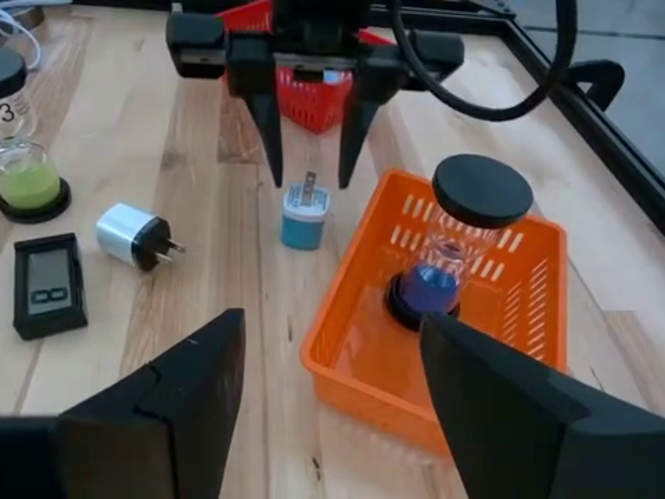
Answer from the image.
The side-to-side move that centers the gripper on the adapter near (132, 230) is 10.5 cm to the left.
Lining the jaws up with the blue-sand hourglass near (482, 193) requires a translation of 7.8 cm to the right and 0.8 cm up.
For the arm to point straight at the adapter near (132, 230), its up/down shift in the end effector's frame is 2.6 cm down.
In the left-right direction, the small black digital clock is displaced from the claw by 15.0 cm to the left.
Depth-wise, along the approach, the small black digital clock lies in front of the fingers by 14.0 cm.
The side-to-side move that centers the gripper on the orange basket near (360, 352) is 2.9 cm to the right.
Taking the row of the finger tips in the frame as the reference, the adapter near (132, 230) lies above it.
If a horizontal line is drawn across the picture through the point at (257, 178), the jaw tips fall below it.
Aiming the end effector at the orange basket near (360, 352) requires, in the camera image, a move down.
